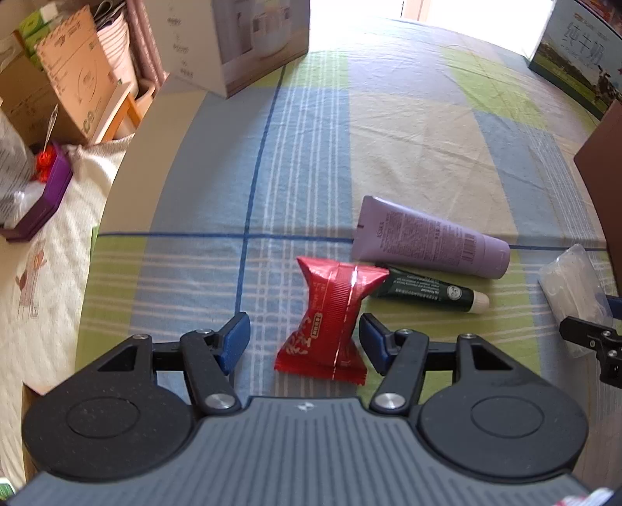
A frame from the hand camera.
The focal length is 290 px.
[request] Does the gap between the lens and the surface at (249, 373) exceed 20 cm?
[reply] no
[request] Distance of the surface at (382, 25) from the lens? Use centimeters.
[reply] 35.9 cm
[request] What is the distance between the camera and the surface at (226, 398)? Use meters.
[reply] 0.062 m
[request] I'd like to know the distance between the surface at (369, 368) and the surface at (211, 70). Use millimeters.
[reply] 283 mm
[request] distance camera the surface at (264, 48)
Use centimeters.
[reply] 24.3 cm
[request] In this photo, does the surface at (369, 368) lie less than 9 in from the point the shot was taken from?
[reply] yes
